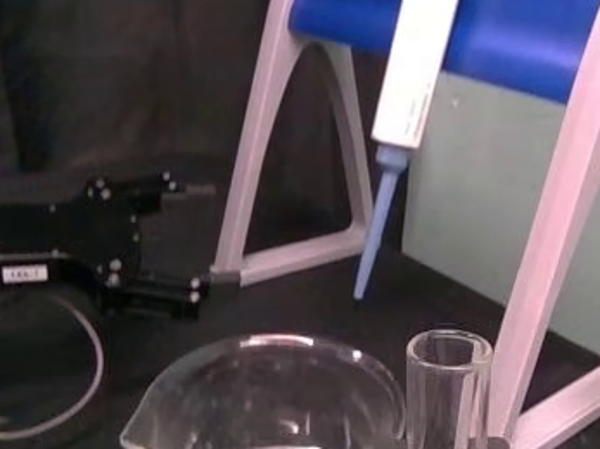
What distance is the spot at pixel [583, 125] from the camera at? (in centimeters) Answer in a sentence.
In this image, the depth of the spot at pixel [583, 125] is roughly 30.9 centimetres.

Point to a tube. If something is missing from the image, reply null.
[446, 423]

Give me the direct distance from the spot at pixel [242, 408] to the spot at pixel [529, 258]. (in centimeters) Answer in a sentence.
As the crow flies, the spot at pixel [242, 408] to the spot at pixel [529, 258] is 15.9 centimetres.

